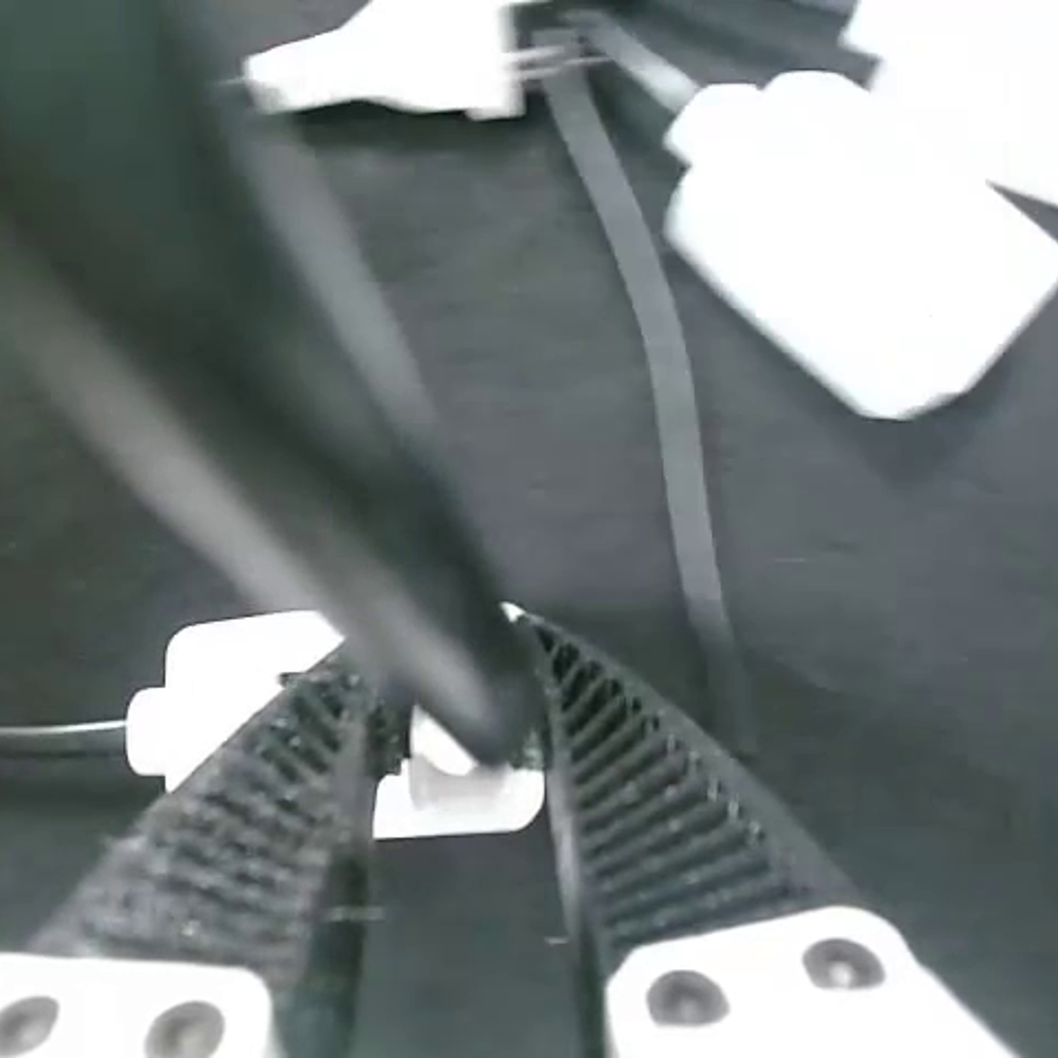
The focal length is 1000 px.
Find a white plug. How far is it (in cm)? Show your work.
Pixel: (419, 56)
Edges: (250, 59), (516, 59)
Size in the image = 516 − 250 = 266 px
True size ≈ 4.6 cm
Distance from the camera = focal length × true size ÷ size in the image = 1000 × 4.6 ÷ 266 = 17.3 cm
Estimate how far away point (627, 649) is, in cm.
16.0
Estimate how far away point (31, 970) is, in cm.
7.5
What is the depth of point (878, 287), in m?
0.151
